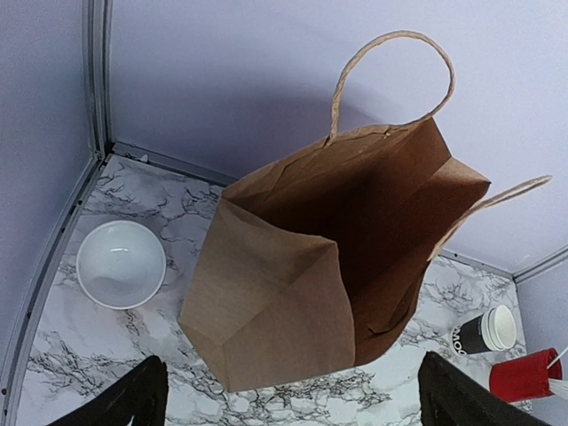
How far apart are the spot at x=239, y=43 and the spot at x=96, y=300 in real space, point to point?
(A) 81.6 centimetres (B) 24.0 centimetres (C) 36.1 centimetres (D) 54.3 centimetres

(C) 36.1 centimetres

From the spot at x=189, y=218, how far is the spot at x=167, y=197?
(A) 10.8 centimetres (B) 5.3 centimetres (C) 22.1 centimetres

(B) 5.3 centimetres

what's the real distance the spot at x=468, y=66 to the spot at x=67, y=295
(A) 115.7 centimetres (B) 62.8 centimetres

(B) 62.8 centimetres

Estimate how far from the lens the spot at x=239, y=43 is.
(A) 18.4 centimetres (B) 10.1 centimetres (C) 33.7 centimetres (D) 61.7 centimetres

(C) 33.7 centimetres

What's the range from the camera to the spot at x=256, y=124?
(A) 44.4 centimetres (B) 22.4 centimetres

(A) 44.4 centimetres

